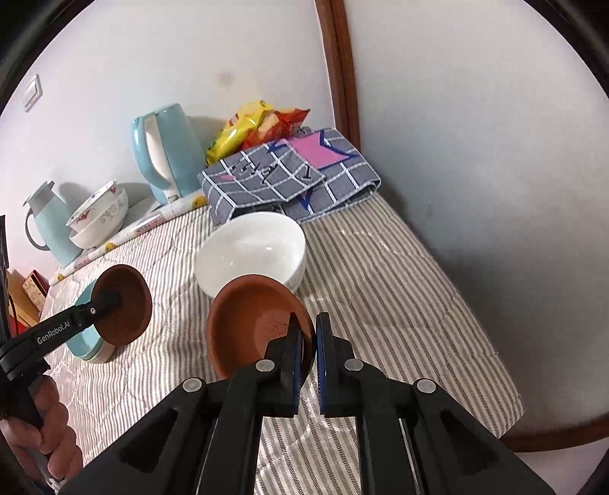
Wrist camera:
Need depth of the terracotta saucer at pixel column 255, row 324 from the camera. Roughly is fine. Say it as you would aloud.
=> thirteen centimetres
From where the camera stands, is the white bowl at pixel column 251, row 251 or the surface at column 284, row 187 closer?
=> the white bowl at pixel column 251, row 251
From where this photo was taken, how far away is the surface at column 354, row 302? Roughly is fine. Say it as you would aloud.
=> twenty-five centimetres
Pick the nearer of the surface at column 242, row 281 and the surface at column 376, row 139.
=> the surface at column 242, row 281
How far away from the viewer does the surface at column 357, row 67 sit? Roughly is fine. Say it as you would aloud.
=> forty-one centimetres
